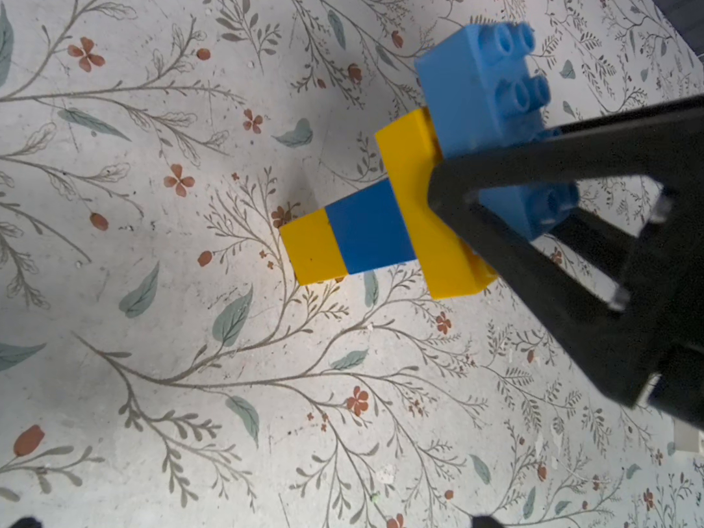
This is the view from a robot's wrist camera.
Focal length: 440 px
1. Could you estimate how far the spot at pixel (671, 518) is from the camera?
49.4 cm
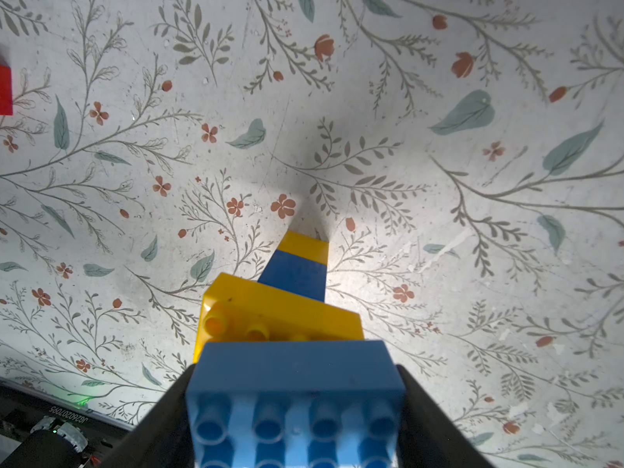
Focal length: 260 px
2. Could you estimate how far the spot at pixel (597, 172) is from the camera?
15.9 cm
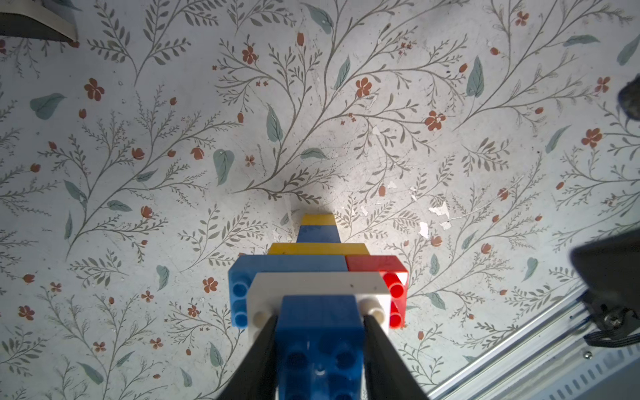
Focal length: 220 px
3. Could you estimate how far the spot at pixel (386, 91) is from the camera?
21.1 cm
